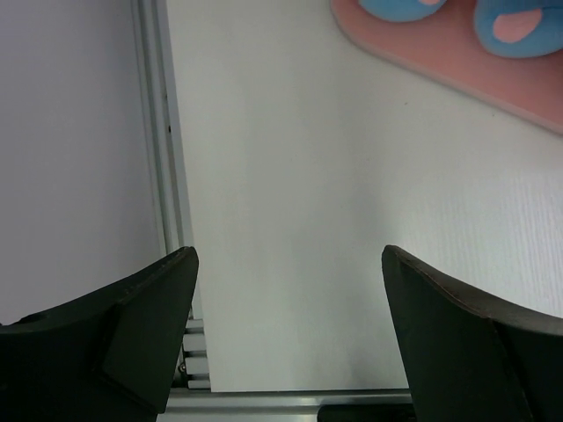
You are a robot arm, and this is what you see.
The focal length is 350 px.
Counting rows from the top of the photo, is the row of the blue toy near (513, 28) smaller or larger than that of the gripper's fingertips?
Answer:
Smaller.
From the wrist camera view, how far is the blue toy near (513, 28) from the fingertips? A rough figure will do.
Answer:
272 mm.
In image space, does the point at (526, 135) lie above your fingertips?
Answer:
Yes.
